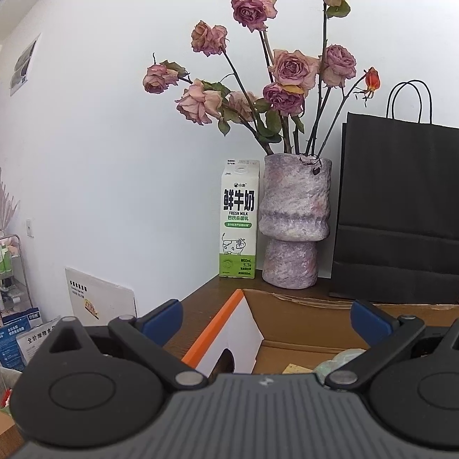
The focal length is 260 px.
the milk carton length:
23.1 cm
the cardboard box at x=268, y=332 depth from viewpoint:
29.2 cm
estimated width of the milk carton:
7.0 cm
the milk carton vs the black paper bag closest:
the black paper bag
